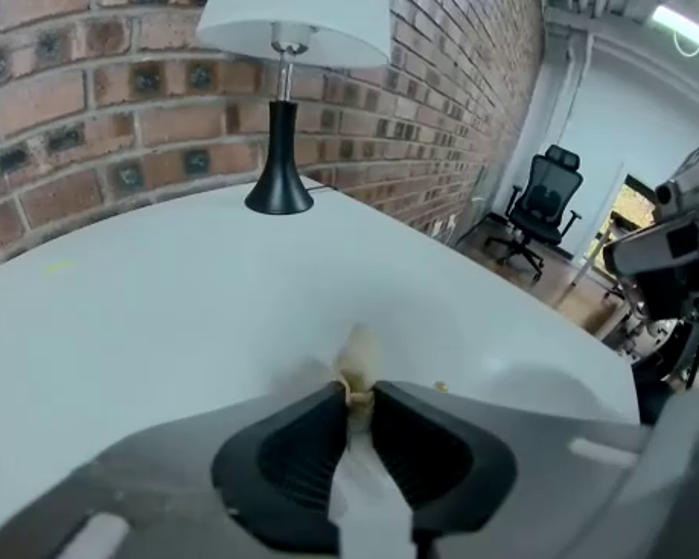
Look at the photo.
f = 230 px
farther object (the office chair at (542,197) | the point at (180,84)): the office chair at (542,197)
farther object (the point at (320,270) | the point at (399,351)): the point at (320,270)
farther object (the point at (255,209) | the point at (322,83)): the point at (322,83)
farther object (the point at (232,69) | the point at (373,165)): the point at (373,165)
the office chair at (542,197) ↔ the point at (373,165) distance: 2106 millimetres
